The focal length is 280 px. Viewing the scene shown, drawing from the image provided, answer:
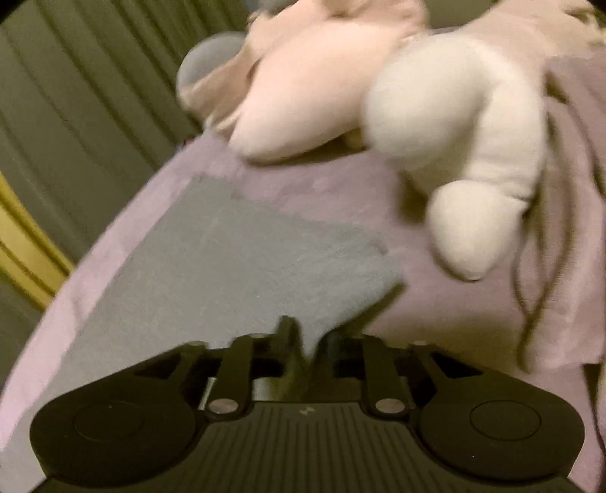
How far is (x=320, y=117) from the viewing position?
0.26 meters

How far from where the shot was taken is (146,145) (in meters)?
1.13

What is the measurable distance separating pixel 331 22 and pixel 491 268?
295mm

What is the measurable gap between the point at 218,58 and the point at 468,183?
28.9cm

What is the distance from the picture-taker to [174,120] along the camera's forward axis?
117.4cm

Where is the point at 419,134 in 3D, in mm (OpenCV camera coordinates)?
(55, -60, 119)

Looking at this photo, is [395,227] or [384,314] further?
[395,227]

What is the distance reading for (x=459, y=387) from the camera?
0.06 metres

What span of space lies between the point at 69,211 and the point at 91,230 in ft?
0.50

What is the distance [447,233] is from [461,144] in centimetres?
6.3

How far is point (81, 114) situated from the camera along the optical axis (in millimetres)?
849

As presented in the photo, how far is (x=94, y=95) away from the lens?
0.86m

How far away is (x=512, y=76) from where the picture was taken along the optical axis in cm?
12.1

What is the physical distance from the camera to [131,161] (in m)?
1.11

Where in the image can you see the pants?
(227, 273)

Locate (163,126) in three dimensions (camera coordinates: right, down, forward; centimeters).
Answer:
(-67.4, -65.1, 115.1)

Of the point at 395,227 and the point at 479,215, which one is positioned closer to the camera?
the point at 479,215

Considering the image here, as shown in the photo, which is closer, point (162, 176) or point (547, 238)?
point (547, 238)
